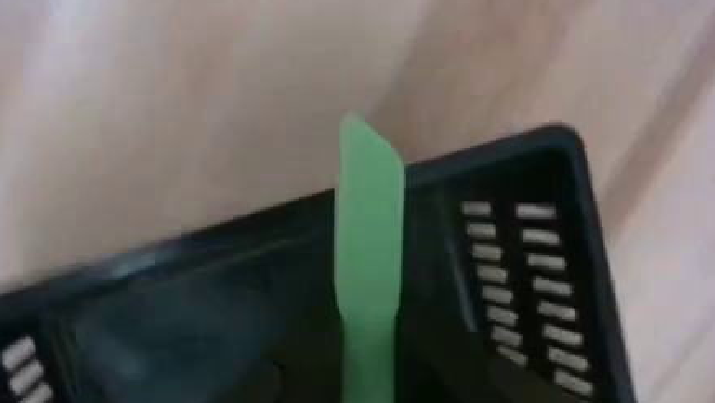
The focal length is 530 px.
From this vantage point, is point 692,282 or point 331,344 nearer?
point 331,344

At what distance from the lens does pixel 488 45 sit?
171 millimetres

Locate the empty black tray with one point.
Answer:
(526, 265)

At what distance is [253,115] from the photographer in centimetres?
15.6

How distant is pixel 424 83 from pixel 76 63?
0.10m

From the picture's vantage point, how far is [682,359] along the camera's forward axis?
25.2 cm

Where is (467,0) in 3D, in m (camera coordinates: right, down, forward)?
(0.033, -0.060, 0.164)

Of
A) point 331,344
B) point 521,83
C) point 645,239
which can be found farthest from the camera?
point 645,239

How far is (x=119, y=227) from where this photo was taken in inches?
6.04

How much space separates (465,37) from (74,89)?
11.5 cm

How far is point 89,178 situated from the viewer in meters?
0.15

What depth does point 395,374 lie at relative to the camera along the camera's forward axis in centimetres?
8.6

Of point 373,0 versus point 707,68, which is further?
point 707,68

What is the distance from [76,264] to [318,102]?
8.7 centimetres

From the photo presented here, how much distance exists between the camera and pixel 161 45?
142mm

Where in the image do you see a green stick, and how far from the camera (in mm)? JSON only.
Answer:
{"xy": [369, 273], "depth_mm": 88}

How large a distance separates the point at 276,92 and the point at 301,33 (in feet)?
0.06

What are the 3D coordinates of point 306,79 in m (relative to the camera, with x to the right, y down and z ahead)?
(-0.015, -0.036, 0.157)

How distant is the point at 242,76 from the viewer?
151 mm
